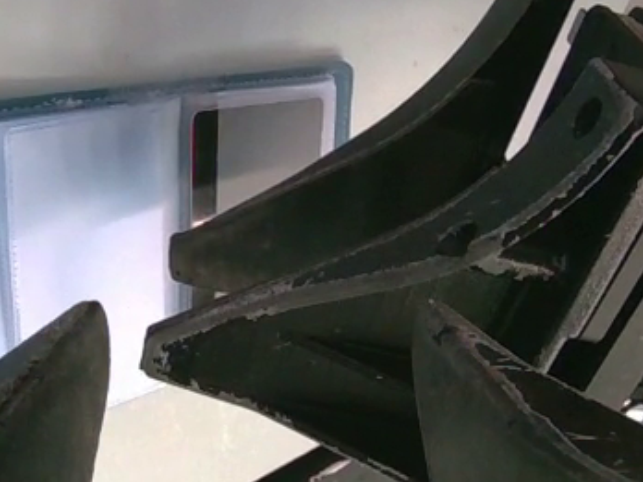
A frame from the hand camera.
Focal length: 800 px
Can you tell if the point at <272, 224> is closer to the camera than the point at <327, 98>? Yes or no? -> Yes.
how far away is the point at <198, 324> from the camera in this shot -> 179 mm.
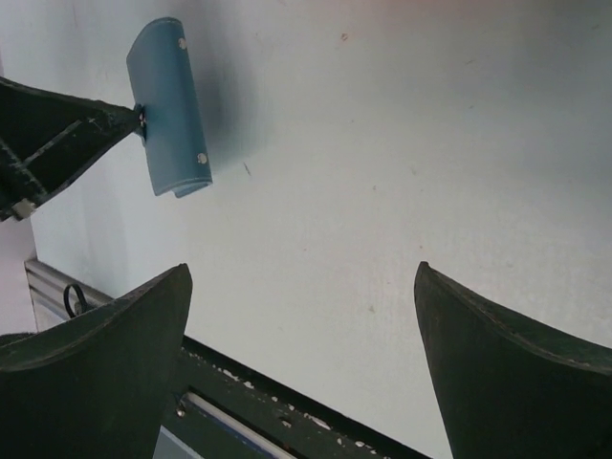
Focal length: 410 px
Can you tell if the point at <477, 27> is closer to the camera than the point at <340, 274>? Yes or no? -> Yes.
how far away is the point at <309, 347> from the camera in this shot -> 300 mm.
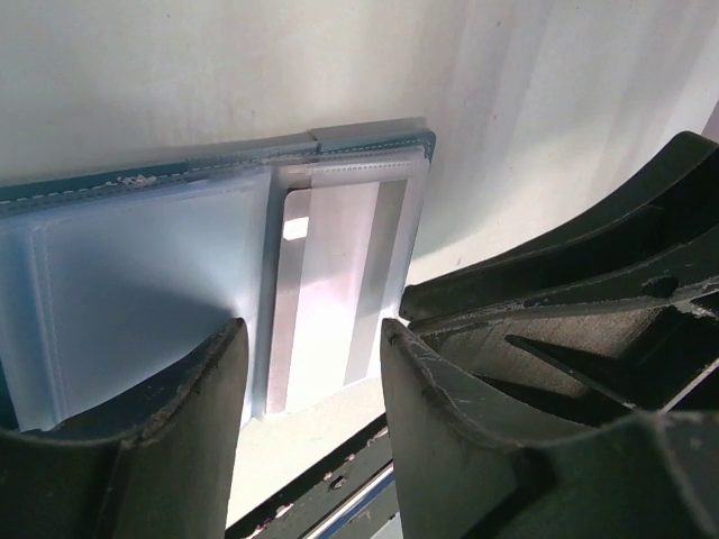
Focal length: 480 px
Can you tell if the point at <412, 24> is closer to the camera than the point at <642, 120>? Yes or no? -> Yes.
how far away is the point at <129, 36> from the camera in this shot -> 95 mm.
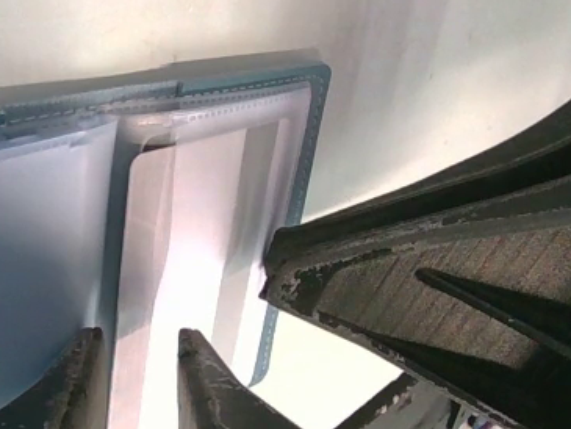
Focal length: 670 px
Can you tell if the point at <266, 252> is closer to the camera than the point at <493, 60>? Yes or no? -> Yes.
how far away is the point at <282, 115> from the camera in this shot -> 174 mm.
